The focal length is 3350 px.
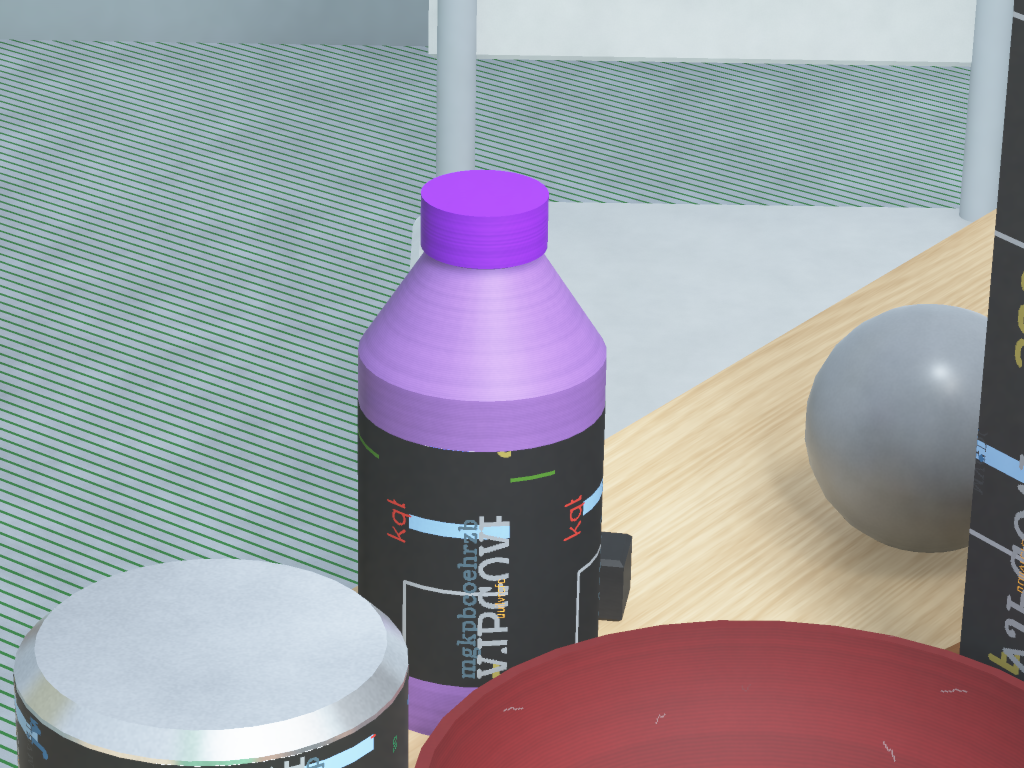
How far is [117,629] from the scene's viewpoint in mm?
632

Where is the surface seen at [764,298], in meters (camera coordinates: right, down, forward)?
(0.172, -0.058, 2.284)

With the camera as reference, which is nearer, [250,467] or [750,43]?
[750,43]

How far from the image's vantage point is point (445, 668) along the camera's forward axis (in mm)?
803

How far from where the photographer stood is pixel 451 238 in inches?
30.46

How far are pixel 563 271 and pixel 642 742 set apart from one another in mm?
1560

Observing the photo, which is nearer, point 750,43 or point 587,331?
point 587,331

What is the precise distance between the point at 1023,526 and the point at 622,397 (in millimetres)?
1387

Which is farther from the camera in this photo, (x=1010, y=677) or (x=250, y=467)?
(x=250, y=467)

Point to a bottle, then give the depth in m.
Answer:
(480, 446), 0.777 m

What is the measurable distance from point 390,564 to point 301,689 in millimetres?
188

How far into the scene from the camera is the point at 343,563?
9.531ft

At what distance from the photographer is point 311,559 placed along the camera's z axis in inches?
114.60

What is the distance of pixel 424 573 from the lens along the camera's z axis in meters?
0.794

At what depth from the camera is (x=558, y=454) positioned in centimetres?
78.5

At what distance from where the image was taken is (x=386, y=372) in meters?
0.782

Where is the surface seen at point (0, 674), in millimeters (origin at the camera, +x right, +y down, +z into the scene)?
(-416, 236, 2720)

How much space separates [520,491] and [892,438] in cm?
12.8
